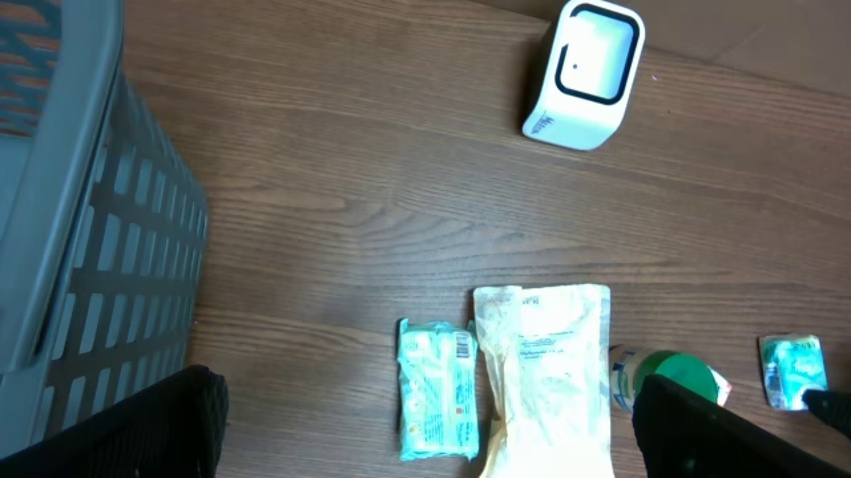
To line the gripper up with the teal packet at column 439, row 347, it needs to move 11 mm to the right.
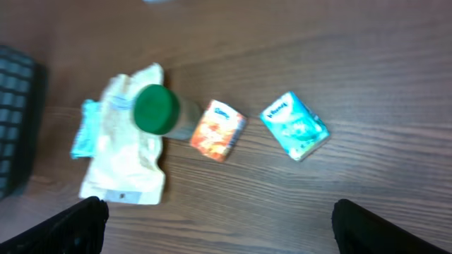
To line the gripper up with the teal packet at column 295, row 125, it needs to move 84 mm to the right.
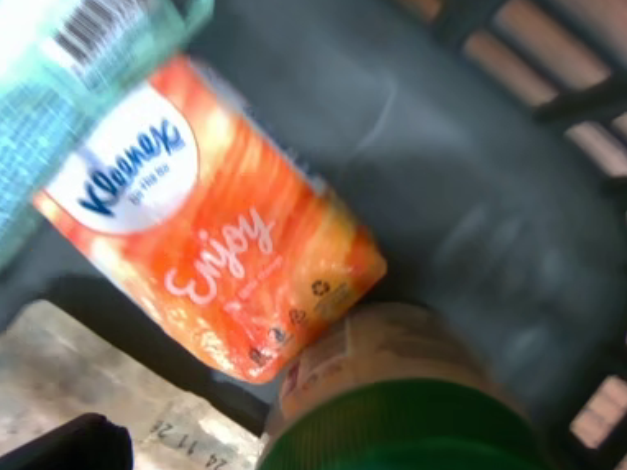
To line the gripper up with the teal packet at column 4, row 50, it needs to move 90 mm to the left.
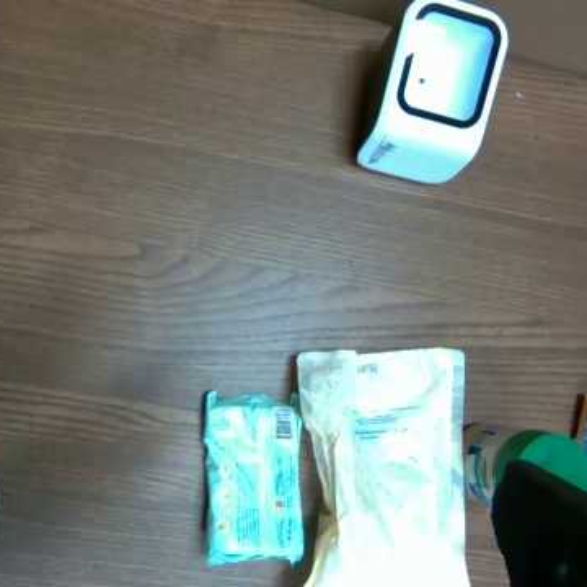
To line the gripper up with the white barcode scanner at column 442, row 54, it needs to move 159 mm to the right.
